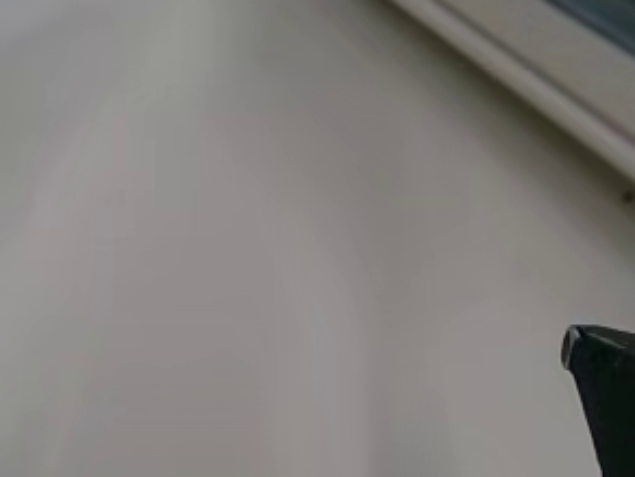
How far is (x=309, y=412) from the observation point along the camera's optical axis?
0.588 ft

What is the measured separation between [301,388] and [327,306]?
0.026 metres

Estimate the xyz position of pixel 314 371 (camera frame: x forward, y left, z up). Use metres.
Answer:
(0.188, 0.001, -0.029)

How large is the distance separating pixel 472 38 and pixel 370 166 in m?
0.043

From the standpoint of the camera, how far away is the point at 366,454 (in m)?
0.172

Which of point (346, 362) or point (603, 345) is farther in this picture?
point (346, 362)

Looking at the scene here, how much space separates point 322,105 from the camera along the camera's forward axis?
26.7 cm

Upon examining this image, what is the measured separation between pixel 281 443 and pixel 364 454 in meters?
0.017

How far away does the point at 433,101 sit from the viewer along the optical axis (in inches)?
10.55

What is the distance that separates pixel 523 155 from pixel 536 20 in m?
0.039

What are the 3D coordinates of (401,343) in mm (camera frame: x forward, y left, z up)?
(194, -18, -23)

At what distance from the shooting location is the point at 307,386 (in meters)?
0.185

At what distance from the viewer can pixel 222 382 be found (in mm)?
185

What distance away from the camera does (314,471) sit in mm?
168

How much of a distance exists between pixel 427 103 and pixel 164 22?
10.5 cm

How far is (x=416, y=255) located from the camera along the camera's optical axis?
216 mm

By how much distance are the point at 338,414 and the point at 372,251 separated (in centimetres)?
5.2

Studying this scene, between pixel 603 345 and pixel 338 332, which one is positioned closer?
pixel 603 345

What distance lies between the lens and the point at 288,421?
0.178 metres

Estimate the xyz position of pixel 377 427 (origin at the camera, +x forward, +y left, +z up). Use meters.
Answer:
(0.176, -0.012, -0.039)

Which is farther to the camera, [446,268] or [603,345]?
[446,268]
